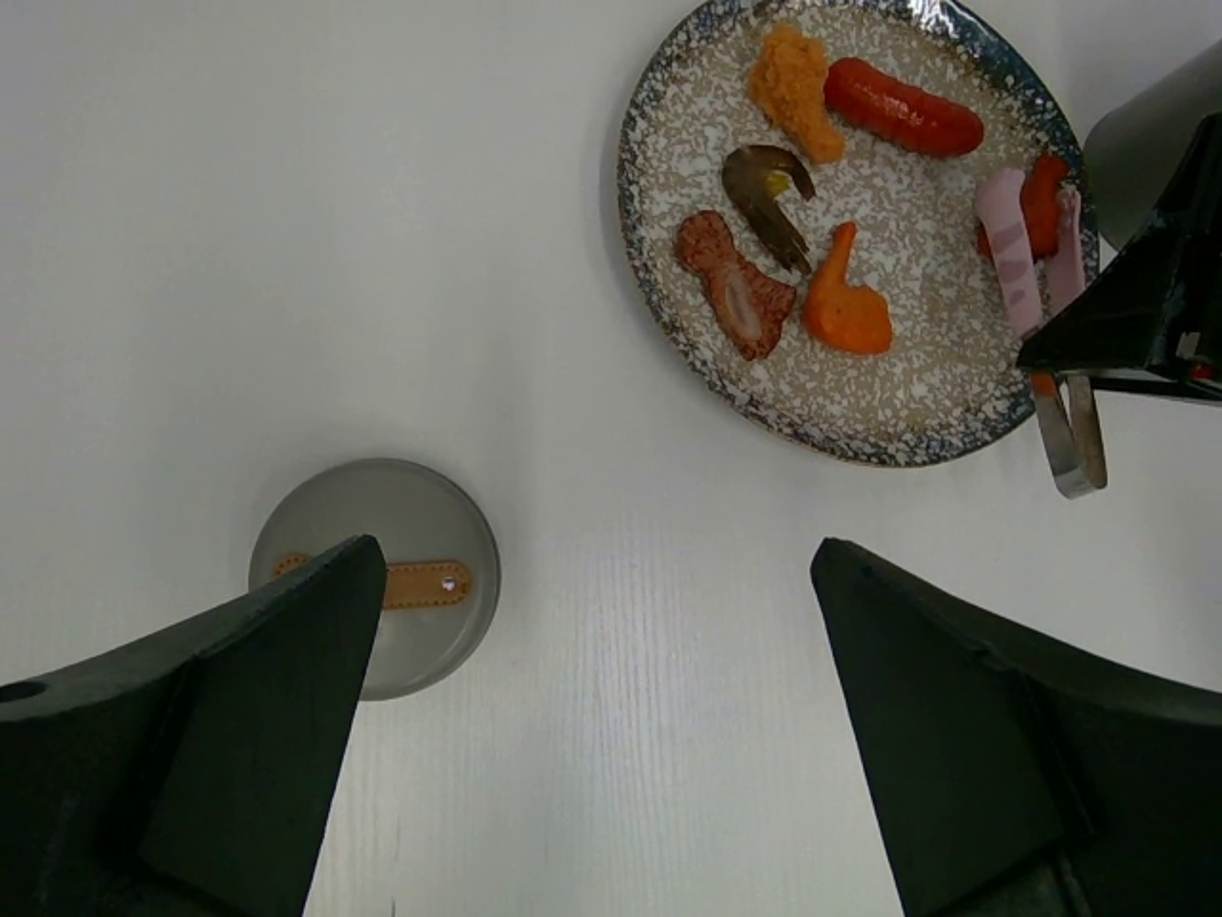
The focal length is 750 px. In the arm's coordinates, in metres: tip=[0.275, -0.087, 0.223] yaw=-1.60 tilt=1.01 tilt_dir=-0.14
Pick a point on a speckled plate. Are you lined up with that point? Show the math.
Speckled plate: at (936, 400)
Where the gripper would land, going straight down: (527, 564)
Error right in the image ≈ 0.213 m
Error up in the image ≈ 0.089 m
Image right, in the arm's axes = (cos(yaw), sin(yaw)) = (cos(-1.60), sin(-1.60)) = (-0.029, -1.000)
Image up, in the arm's axes = (-sin(yaw), cos(yaw)) = (1.000, -0.029)
Move = error right × image right + error up × image up = 0.213 × (-0.029, -1.000) + 0.089 × (1.000, -0.029) = (0.083, -0.216) m
Target = tip + move = (0.275, -0.087) + (0.083, -0.216) = (0.358, -0.303) m
Length of the move = √(0.083² + (-0.216)²) = 0.231 m
Lined up (within 0.02 m)? 0.231 ≥ 0.02, so no
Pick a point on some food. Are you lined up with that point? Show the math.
Food: at (753, 304)
Where the gripper would land, going straight down: (527, 564)
Error right in the image ≈ 0.107 m
Error up in the image ≈ 0.130 m
Image right, in the arm's axes = (cos(yaw), sin(yaw)) = (cos(-1.60), sin(-1.60)) = (-0.029, -1.000)
Image up, in the arm's axes = (-sin(yaw), cos(yaw)) = (1.000, -0.029)
Move = error right × image right + error up × image up = 0.107 × (-0.029, -1.000) + 0.130 × (1.000, -0.029) = (0.127, -0.111) m
Target = tip + move = (0.275, -0.087) + (0.127, -0.111) = (0.402, -0.198) m
Length of the move = √(0.127² + (-0.111)²) = 0.169 m
Lined up (within 0.02 m)? 0.169 ≥ 0.02, so no
